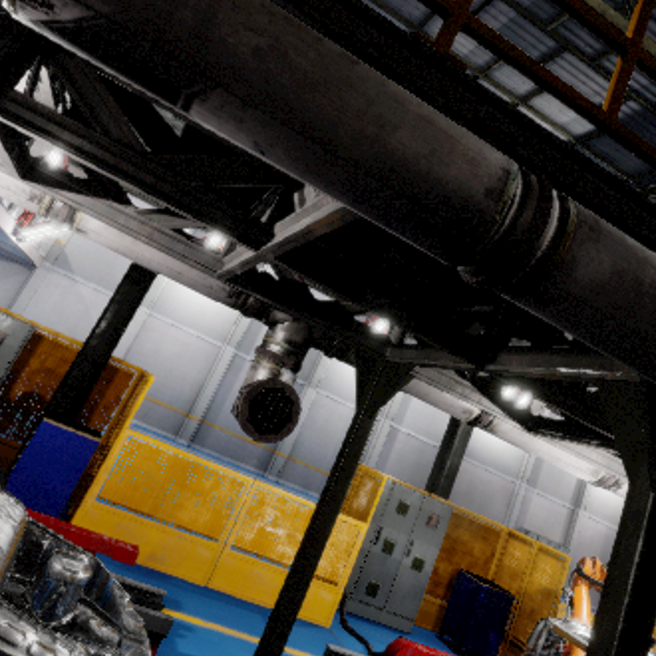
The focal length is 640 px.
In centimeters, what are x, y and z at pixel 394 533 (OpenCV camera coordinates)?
(128, 358, 1220)

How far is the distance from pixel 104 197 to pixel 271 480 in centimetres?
2346

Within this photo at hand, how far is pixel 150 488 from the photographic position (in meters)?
9.73

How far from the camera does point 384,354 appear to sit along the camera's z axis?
7033 mm

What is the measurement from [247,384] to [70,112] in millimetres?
3133

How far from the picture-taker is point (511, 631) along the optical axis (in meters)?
12.6

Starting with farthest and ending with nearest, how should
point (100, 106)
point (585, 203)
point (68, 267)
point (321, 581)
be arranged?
point (68, 267), point (321, 581), point (100, 106), point (585, 203)

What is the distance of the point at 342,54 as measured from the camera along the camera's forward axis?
6.86ft

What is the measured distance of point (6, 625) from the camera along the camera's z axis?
3.42 metres

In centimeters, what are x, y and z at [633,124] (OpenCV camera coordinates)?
(531, -353, 1011)

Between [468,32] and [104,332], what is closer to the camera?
[468,32]

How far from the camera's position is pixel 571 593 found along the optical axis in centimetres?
878

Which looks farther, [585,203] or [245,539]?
[245,539]

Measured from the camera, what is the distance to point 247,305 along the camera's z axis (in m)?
6.74

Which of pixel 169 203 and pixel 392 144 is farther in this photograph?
pixel 169 203

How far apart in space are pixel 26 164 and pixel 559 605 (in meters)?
11.0

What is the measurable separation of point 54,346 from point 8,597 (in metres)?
7.11

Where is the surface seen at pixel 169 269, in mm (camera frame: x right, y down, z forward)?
(-1531, -630, 6517)

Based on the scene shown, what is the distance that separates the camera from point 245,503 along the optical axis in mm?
10113

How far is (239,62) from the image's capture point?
6.39 ft

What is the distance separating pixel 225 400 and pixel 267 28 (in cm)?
2689

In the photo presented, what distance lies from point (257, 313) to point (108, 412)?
5.67 metres

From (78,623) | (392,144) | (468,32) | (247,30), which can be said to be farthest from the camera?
(78,623)
